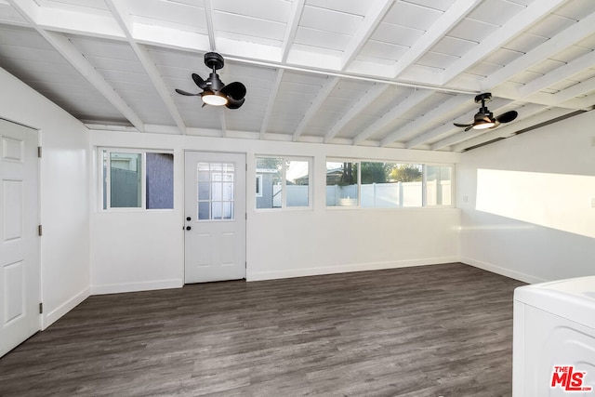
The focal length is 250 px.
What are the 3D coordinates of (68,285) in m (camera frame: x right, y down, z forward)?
(-2.76, 1.05, 2.95)

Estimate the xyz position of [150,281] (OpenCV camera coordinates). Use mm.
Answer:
(-2189, 1229, 3648)

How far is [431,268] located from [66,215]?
5.73 metres

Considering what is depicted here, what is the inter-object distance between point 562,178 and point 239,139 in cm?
488

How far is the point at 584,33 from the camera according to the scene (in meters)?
1.91

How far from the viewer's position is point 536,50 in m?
2.21

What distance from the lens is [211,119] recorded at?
11.7 ft

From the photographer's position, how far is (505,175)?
429 cm

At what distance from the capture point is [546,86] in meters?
2.64

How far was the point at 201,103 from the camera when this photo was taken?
3113 mm

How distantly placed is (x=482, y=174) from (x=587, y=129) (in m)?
1.50

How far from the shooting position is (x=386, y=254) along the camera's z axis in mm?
4707

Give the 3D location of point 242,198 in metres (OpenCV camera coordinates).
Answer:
(-0.92, 0.00, 4.08)

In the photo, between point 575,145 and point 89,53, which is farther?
point 575,145

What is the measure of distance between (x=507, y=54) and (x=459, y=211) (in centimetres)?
354

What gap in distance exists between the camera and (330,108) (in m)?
3.32

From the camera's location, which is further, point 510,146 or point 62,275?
point 510,146

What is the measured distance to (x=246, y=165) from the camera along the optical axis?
405 cm

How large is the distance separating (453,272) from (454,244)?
36.2 inches

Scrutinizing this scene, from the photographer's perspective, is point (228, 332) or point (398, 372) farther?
point (228, 332)

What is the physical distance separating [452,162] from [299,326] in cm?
458

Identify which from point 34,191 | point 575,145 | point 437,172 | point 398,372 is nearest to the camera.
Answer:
point 398,372

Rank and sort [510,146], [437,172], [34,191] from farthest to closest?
[437,172], [510,146], [34,191]
